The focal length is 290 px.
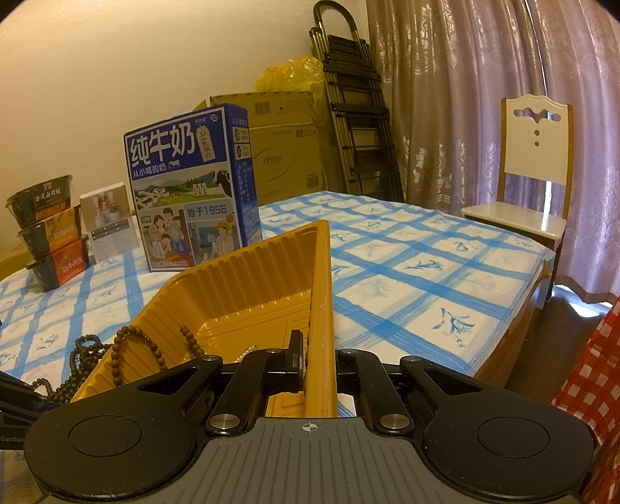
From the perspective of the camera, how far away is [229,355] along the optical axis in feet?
0.812

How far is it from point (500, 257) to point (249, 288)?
0.420 meters

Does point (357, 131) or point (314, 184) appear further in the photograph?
point (357, 131)

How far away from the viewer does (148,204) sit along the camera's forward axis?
1.546 ft

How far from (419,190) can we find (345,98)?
28.49 inches

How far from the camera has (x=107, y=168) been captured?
1.005 m

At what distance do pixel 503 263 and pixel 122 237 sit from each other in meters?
0.862

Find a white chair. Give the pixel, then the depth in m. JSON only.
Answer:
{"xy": [531, 182], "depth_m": 1.045}

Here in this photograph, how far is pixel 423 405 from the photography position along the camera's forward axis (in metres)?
0.064

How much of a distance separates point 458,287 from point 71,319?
0.619m

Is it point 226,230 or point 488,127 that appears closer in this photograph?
point 226,230

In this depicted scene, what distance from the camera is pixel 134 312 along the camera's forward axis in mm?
380

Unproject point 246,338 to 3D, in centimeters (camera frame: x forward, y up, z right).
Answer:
(26.6, -6.6, -6.0)

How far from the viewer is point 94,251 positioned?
0.606 m

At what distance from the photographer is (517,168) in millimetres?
1030

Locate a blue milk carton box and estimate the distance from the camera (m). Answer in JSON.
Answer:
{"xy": [190, 186], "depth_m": 0.448}

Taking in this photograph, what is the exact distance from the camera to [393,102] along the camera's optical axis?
5.217 ft

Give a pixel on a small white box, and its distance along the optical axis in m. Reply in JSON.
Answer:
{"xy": [109, 221], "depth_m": 0.617}

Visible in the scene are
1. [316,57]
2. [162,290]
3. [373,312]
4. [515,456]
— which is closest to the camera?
[515,456]

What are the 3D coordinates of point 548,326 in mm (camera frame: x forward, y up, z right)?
(936, -256, 1055)
